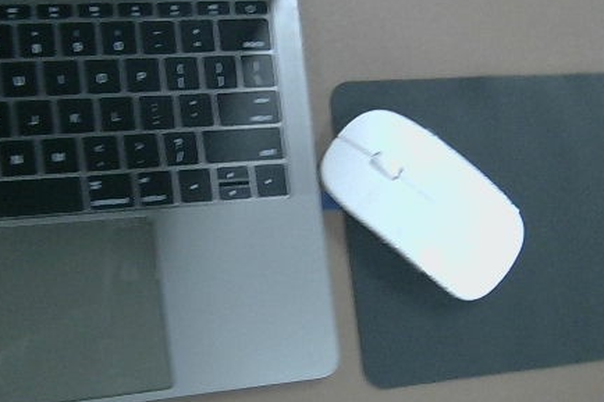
Were the wrist camera rolled upside down about its lens axis, would the mouse show up to the right or left of the laptop?
Answer: Left
Splitting the picture with one vertical line so the laptop and the mouse land on different sides, which side gets the laptop: left or right?
Answer: Left
